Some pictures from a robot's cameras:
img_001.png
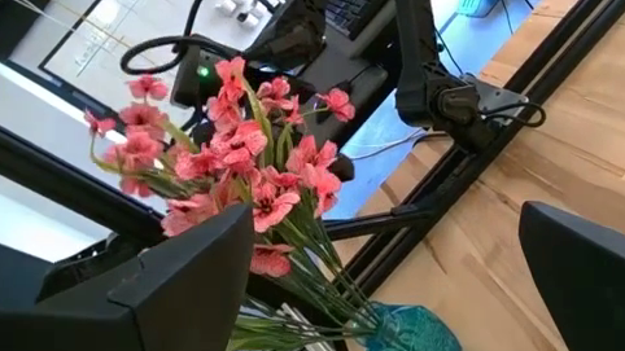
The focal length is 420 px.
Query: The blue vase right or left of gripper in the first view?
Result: right
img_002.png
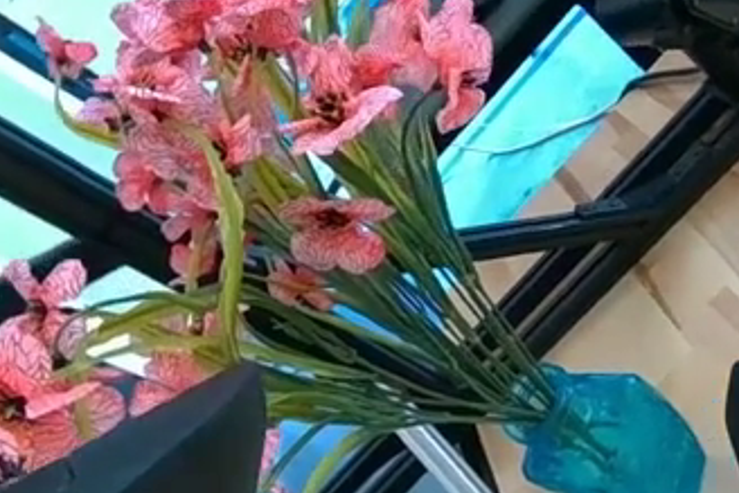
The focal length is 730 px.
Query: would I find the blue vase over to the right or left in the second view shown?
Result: right
